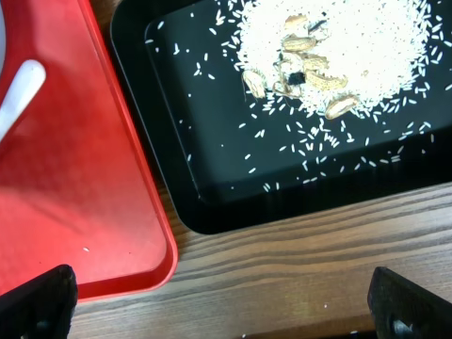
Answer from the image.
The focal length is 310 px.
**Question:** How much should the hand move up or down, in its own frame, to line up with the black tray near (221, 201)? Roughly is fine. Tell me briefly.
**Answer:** Move 0.07 m down.

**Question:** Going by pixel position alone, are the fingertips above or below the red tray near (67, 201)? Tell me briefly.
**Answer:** In the picture, the fingertips are below the red tray near (67, 201).

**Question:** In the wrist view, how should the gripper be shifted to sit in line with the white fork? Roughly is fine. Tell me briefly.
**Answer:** The move is 0.17 m left and 0.03 m up.

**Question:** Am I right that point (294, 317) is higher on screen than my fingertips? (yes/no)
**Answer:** No.

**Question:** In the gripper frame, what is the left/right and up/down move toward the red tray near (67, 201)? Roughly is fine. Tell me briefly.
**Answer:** Shift 0.15 m left and 0.08 m down.

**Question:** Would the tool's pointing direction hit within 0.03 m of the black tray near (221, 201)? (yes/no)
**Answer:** No.

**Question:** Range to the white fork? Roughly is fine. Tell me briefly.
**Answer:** Depth: 0.26 m.

